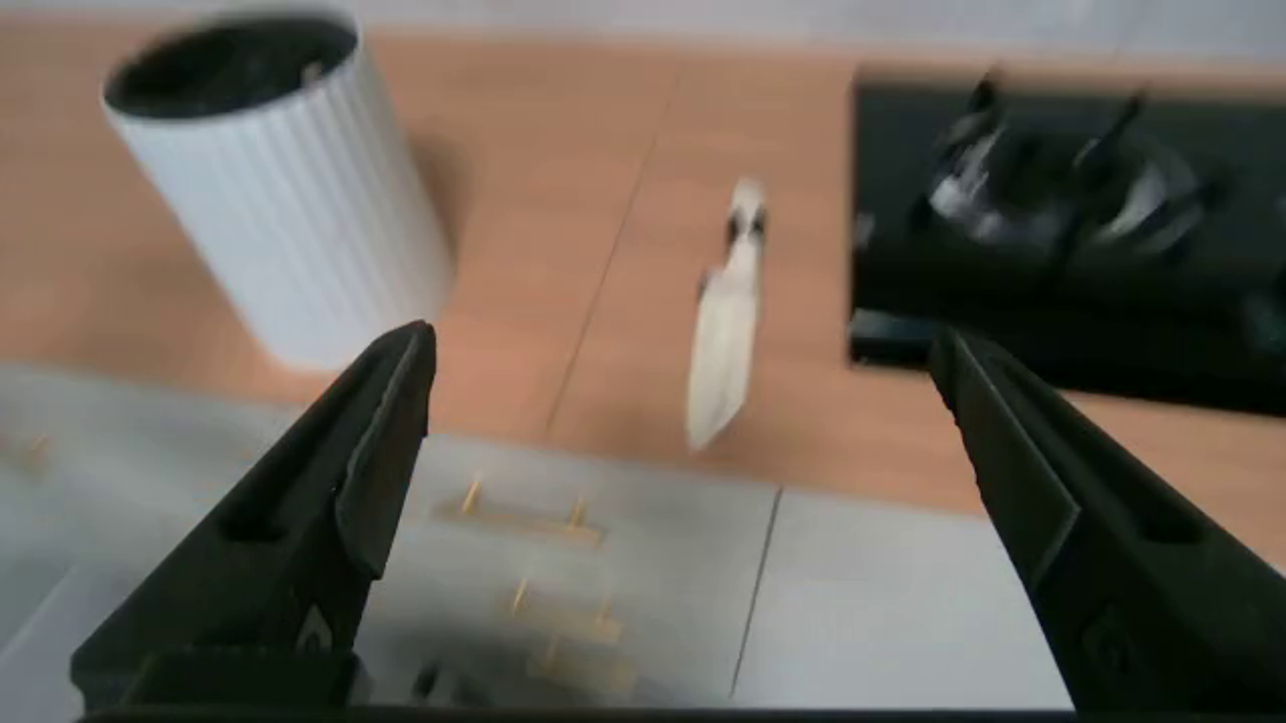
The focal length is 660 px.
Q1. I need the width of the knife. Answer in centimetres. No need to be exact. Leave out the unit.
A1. 4

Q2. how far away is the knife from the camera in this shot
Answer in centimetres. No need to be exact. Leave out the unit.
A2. 53

